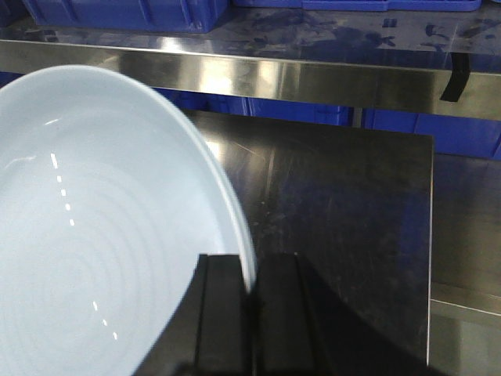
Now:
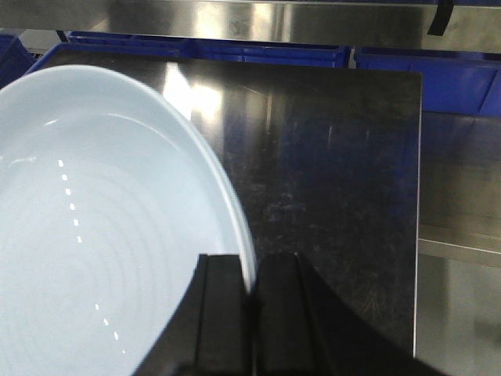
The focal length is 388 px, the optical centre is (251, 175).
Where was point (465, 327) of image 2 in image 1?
out of view
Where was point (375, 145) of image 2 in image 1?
[380, 217]
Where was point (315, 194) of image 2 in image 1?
hidden
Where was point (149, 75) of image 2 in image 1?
hidden
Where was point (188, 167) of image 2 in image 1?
moved
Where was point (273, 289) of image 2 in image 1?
on the gripper
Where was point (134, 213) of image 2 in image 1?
moved
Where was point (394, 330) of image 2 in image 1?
out of view
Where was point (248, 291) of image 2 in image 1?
on the gripper
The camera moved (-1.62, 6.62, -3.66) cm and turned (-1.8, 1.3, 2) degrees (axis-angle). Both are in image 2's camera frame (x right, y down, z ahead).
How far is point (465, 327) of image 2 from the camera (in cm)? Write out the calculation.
In image 1: out of view, so can't triangulate
Depth ≈ 103.6 cm
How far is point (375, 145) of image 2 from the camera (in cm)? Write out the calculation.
In image 1: (380, 217)
Lens distortion: small
Without the rotation = (380, 217) rotated by (1.8, -1.3, -2) degrees = (371, 200)
Shift in y = 200 - 145 = 55 px
Pixels from centre = 200 - 175 = 25 px
Depth = (focal length · move down - pixels from centre · move ahead) / shift = (388 · 6.62 - 25 · (-3.66)) / 55 = (2568.56 - (-91.5)) / 55 = 2660.06 / 55 = 48.4 cm
